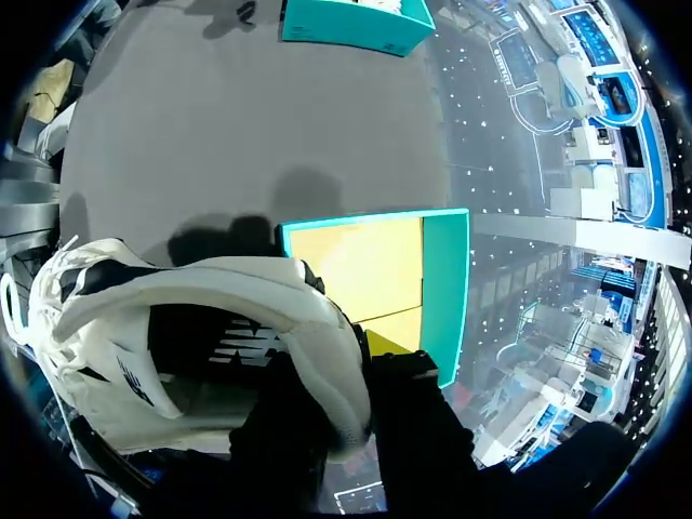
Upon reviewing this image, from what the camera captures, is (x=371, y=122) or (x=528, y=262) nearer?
(x=371, y=122)

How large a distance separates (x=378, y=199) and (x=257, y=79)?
1.154 feet

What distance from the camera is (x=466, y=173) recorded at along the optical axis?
512 mm

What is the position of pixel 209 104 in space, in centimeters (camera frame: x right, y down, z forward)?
(-26.8, -27.5, 30.8)

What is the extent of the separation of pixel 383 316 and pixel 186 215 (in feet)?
1.455

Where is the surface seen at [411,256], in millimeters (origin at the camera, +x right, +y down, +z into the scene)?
(130, 16, 480)

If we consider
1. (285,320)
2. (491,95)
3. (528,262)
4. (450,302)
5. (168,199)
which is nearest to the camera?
(285,320)

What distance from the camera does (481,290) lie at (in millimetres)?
591

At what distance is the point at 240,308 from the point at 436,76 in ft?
2.192

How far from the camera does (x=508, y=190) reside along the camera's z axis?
58.1 centimetres

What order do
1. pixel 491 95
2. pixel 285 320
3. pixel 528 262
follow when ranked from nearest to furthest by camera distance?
pixel 285 320 < pixel 491 95 < pixel 528 262

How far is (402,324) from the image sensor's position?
49.9cm

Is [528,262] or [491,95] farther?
[528,262]

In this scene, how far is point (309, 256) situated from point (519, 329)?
0.911 metres

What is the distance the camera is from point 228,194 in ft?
1.156

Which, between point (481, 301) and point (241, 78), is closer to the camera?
point (241, 78)

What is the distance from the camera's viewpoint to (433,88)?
1.482 ft

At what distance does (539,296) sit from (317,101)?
1.114 m

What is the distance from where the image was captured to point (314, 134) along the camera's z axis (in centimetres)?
38.6

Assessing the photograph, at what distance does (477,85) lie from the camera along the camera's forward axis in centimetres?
49.9

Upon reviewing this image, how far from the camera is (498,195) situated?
565mm

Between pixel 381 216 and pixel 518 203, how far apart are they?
2.023ft

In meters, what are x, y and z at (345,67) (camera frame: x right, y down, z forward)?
(-0.012, -0.391, 0.380)
